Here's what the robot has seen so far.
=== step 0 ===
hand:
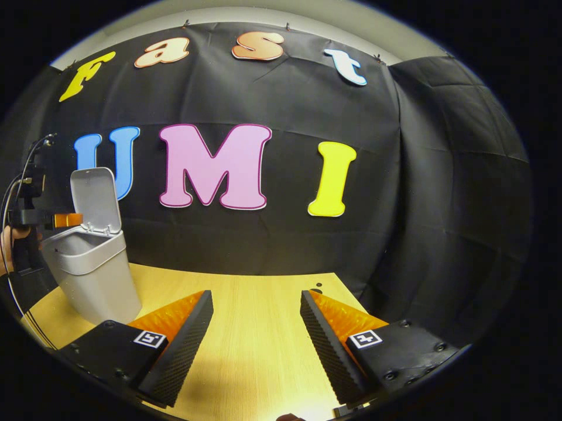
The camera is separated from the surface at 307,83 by 55 cm.
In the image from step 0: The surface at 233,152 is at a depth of 54 cm.
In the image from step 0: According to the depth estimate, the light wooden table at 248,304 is 53 cm from the camera.
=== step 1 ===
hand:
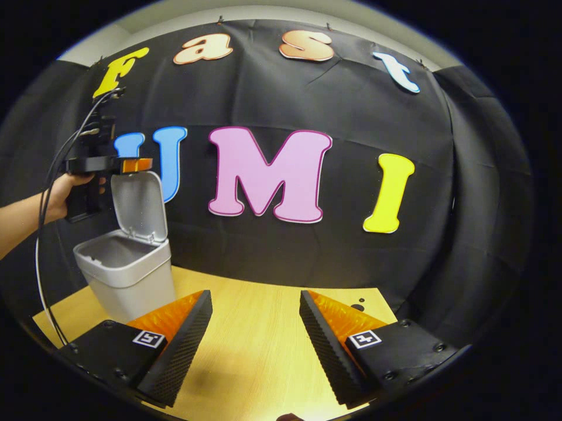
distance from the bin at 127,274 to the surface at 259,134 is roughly 51 cm
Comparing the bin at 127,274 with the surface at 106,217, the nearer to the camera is the bin at 127,274.
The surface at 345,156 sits 52 cm from the camera.
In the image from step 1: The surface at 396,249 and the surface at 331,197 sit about 37 cm from each other.
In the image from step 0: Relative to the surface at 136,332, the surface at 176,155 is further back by 44 cm.
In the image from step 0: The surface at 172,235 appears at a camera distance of 58 cm.
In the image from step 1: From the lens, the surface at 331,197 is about 56 cm away.
